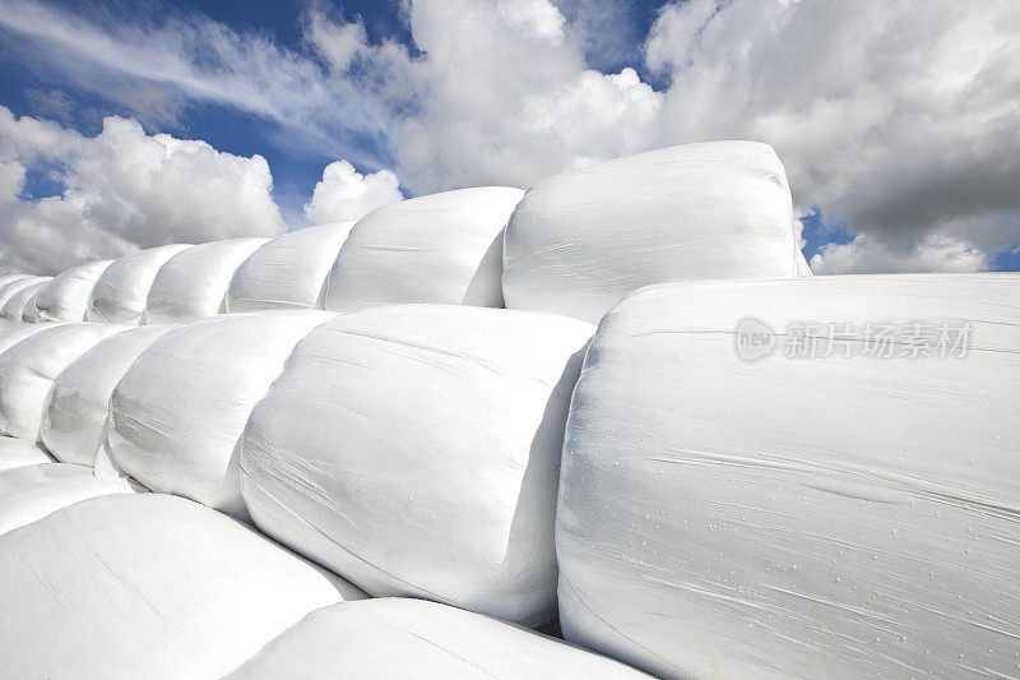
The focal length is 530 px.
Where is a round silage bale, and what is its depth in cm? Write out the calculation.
Location: (422, 453)
Edges: (244, 450), (557, 453)
Apparent span = √((557 - 244)² + (453 - 450)²) = 313 px
True span ≈ 110.0 cm
Distance from the camera = focal length × true span / apparent span = 530 × 110.0 / 313 = 186.3 cm
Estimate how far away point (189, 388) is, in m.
2.485
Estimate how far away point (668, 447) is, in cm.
143.5
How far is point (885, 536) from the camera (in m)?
1.188
